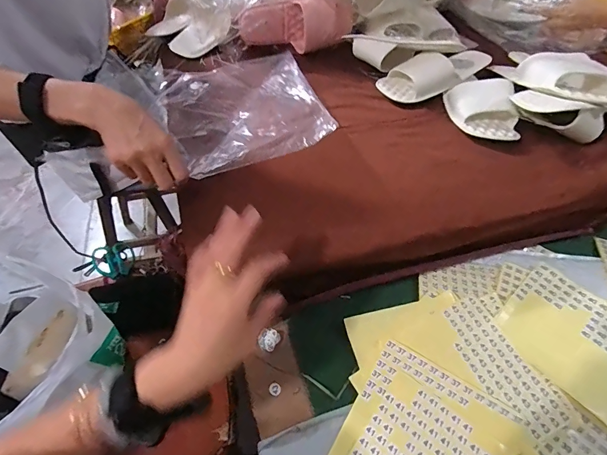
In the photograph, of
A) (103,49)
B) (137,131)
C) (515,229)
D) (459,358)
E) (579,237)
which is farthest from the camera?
(103,49)

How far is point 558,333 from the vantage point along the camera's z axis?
463mm

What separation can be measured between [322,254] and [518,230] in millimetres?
299

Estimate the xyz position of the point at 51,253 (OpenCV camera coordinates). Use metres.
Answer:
(-0.978, 0.101, 1.328)

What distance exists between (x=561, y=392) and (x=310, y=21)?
0.729 metres

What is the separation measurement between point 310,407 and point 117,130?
15.39 inches

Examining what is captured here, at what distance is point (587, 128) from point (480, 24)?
0.465 m

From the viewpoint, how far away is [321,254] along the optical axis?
0.443m

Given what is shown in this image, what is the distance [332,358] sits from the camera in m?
0.443

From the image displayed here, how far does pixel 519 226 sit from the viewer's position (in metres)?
0.510

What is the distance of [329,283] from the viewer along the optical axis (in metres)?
0.463

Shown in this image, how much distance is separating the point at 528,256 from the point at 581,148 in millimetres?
205

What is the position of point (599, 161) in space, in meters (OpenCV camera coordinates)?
(0.466, -0.104, 0.559)

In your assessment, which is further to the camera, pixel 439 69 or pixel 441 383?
pixel 439 69

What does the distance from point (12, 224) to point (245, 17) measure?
138.7cm

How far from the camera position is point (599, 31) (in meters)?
0.834

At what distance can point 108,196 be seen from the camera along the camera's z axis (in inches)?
33.78

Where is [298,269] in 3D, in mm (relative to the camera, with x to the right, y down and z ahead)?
(-7, 53, 440)

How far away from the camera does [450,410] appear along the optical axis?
40.4cm

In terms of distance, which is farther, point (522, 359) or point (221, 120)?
point (221, 120)

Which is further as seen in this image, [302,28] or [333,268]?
[302,28]

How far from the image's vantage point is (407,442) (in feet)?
1.261

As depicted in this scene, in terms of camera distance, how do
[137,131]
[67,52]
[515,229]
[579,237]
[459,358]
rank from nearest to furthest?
1. [137,131]
2. [459,358]
3. [515,229]
4. [579,237]
5. [67,52]
